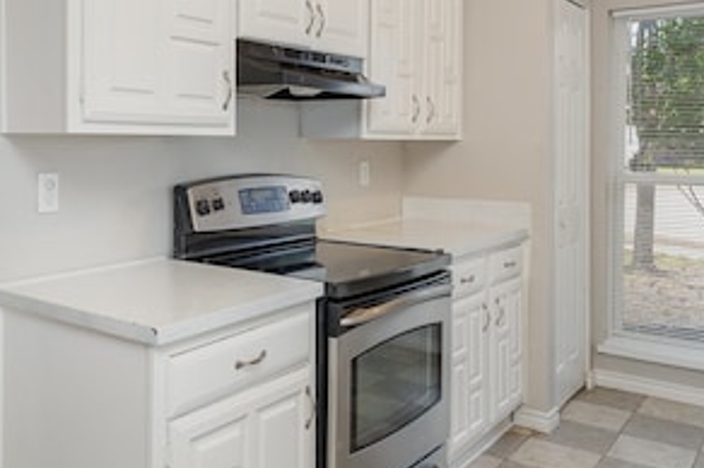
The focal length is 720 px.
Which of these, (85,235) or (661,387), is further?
(661,387)

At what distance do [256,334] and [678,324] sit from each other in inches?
123

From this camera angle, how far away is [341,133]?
3056mm

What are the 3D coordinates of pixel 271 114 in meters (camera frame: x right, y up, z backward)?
(-0.34, 0.50, -2.97)

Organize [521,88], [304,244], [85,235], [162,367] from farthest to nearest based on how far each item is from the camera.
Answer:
[521,88] > [304,244] > [85,235] > [162,367]

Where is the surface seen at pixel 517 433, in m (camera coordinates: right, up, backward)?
(0.75, -0.92, -3.74)

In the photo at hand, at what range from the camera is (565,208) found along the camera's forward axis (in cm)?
393

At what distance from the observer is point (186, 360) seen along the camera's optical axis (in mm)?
1707

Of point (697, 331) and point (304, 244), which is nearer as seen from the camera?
point (304, 244)

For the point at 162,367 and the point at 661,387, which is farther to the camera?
the point at 661,387

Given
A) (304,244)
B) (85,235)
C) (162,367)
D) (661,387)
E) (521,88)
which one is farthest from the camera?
(661,387)

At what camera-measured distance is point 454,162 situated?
12.7 ft

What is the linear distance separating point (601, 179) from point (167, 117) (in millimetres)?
3032

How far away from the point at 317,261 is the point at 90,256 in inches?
31.1

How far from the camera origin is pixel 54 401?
1.84 meters

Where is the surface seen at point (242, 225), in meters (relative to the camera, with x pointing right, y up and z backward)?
(-0.41, 0.04, -2.67)

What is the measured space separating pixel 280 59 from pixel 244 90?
0.16 meters

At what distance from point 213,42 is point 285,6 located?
1.41ft

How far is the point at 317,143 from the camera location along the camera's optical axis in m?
3.29

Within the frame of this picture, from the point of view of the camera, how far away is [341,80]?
2601 millimetres

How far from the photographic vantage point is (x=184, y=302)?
1.86 meters

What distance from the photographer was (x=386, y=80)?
3118mm

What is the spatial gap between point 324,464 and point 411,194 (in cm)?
205
